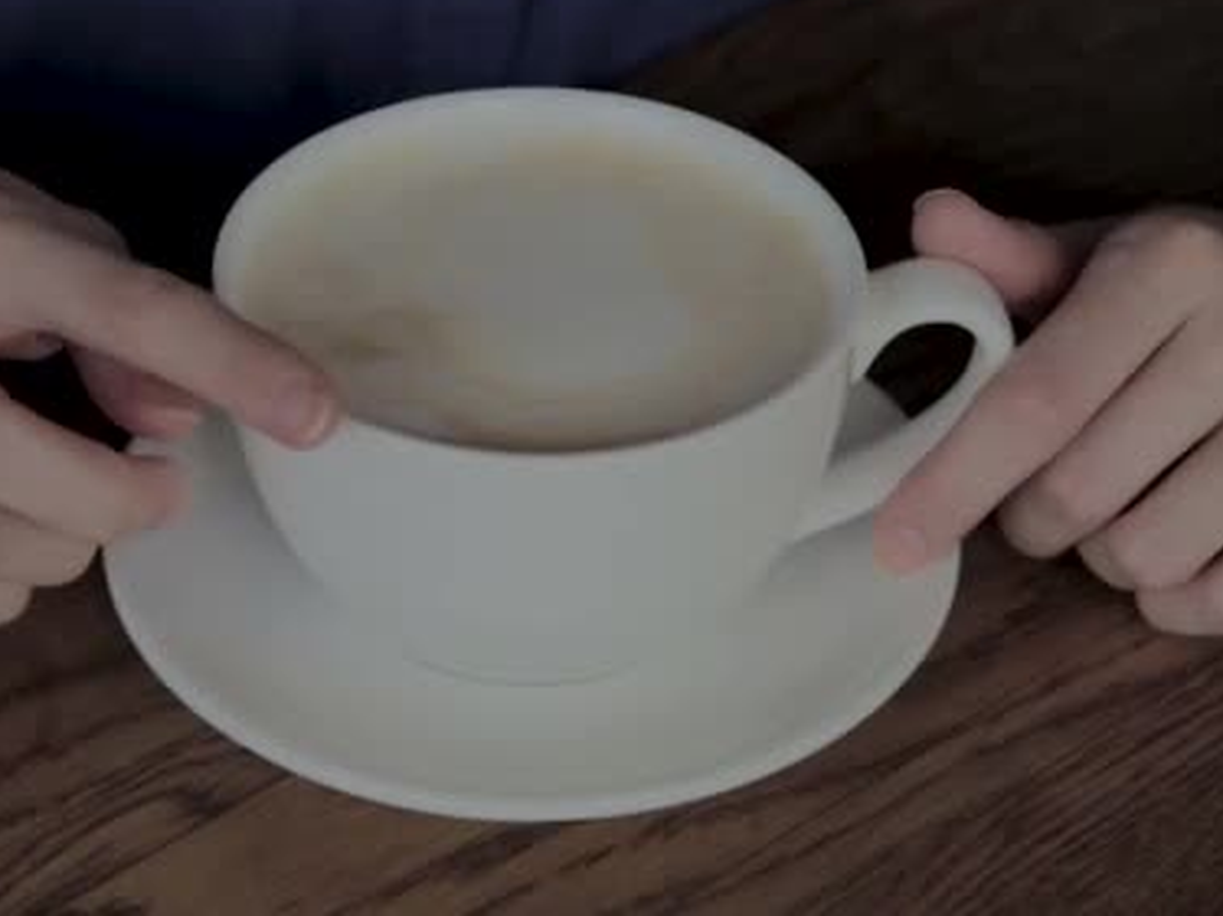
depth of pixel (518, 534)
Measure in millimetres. ~586 millimetres
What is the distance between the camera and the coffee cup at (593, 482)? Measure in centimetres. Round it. ~58 centimetres
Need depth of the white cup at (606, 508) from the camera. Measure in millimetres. ~583 millimetres
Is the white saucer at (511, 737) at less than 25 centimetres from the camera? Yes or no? no
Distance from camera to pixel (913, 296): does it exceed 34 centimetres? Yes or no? yes
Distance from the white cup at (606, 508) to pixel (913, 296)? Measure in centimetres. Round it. ~8 centimetres
